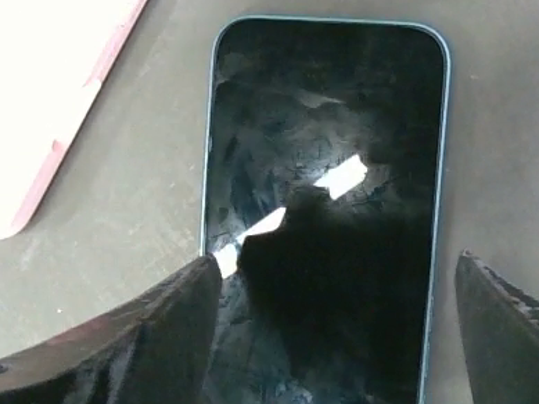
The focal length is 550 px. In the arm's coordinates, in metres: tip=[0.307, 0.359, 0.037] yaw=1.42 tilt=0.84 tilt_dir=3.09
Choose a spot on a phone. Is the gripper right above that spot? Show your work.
Phone: at (324, 134)
Spot straight below the gripper: (343, 261)
Error right in the image ≈ -0.006 m
Error up in the image ≈ 0.038 m
Image right, in the arm's axes = (cos(yaw), sin(yaw)) = (cos(1.42), sin(1.42)) = (0.150, 0.989)
Image up, in the arm's axes = (-sin(yaw), cos(yaw)) = (-0.989, 0.150)
Move = error right × image right + error up × image up = -0.006 × (0.150, 0.989) + 0.038 × (-0.989, 0.150) = (-0.038, 0.000) m
Goal = tip + move = (0.307, 0.359) + (-0.038, 0.000) = (0.269, 0.359) m
Distance to move = √((-0.038)² + 0.000²) = 0.038 m
Lined up (within 0.02 m)? 0.038 ≥ 0.02, so no
